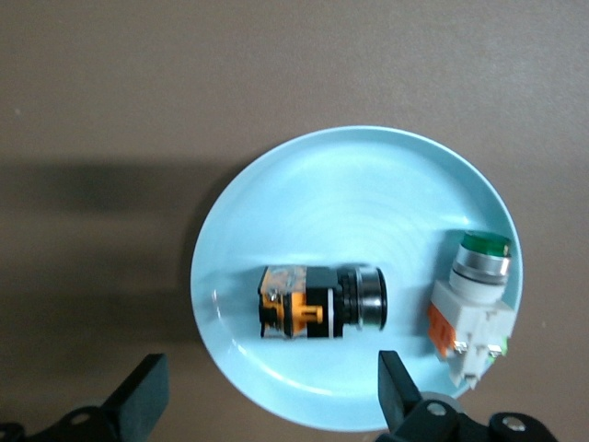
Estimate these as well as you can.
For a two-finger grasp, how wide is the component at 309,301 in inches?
Roughly 1.5 inches

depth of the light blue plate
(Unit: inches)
Roughly 7.9 inches

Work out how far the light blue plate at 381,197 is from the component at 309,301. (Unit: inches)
Roughly 2.8 inches

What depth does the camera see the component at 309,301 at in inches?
Roughly 7.1 inches

